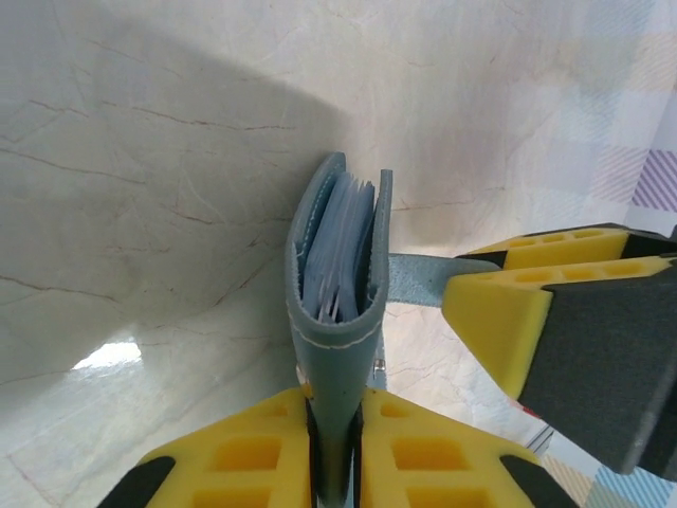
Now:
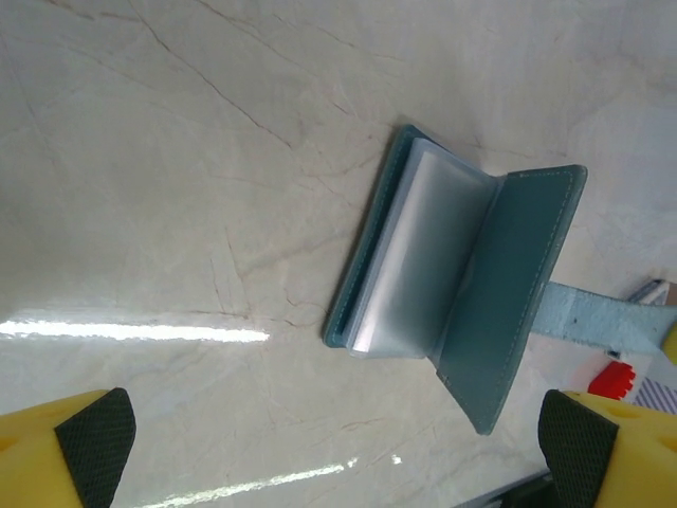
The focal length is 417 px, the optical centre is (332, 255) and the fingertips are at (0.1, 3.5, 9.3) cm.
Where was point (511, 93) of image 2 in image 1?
[443, 135]
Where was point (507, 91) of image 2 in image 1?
[438, 134]
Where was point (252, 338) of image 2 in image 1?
out of view
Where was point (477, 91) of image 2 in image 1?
[402, 140]
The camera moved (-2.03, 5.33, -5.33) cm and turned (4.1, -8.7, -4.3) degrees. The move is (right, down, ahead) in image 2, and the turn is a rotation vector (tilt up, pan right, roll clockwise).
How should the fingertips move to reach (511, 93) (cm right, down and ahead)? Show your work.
Same point in image 1: (443, 135)
Lens distortion: small
Without the rotation = (443, 135) rotated by (-4.1, 8.7, 4.3) degrees = (520, 172)
Parallax in y = 172 - 93 = 79 px
Pixels from centre = 172 - 255 = -83 px
Depth = (focal length * move down - pixels from centre * move ahead) / parallax = (417 * 5.33 - (-83) * (-5.33)) / 79 = (2222.61 - 442.39) / 79 = 1780.22 / 79 = 22.5 cm
Right of the camera ≈ 9.8 cm
Down from the camera ≈ -8.8 cm
From the fingertips = (right, down, depth) - fingertips = (9.8, -8.8, 22.5) - (0.1, 3.5, 9.3) = (9.7, -12.3, 13.2) cm
Is that point where the fingertips would close? no
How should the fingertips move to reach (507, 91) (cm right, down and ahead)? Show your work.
Same point in image 1: (438, 134)
Lens distortion: small
Without the rotation = (438, 134) rotated by (-4.1, 8.7, 4.3) degrees = (514, 171)
Parallax in y = 171 - 91 = 80 px
Pixels from centre = 171 - 255 = -84 px
Depth = (focal length * move down - pixels from centre * move ahead) / parallax = (417 * 5.33 - (-84) * (-5.33)) / 80 = (2222.61 - 447.72) / 80 = 1774.89 / 80 = 22.2 cm
Right of the camera ≈ 9.4 cm
Down from the camera ≈ -8.8 cm
From the fingertips = (right, down, depth) - fingertips = (9.4, -8.8, 22.2) - (0.1, 3.5, 9.3) = (9.3, -12.3, 12.9) cm
Is that point where the fingertips would close? no
